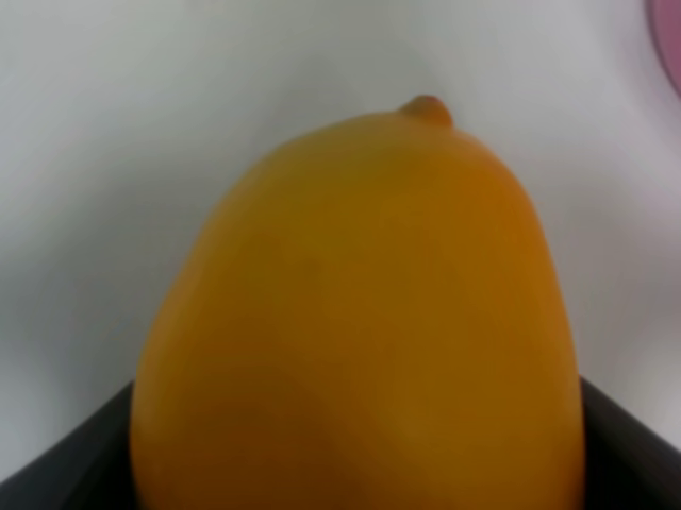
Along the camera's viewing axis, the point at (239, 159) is 13 centimeters out.
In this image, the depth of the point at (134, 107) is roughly 13 centimeters.
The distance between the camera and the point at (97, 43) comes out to 13 centimeters.
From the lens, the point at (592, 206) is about 14 centimeters away.
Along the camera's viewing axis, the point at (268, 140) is 13 centimeters out.
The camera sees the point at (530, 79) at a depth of 14 centimeters.
